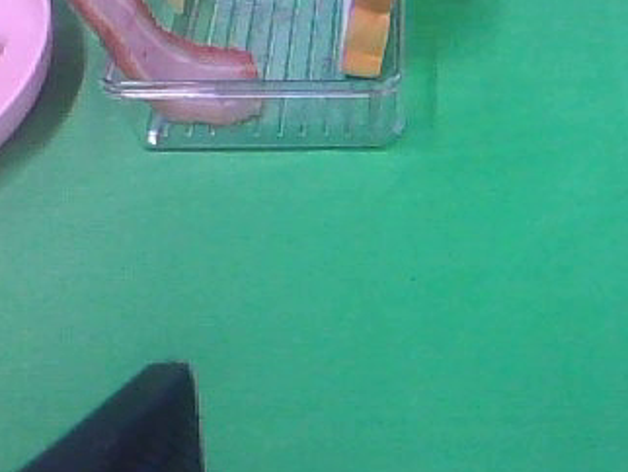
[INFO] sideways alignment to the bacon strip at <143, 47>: 13.2 cm left
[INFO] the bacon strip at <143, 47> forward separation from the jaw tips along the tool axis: 33.8 cm
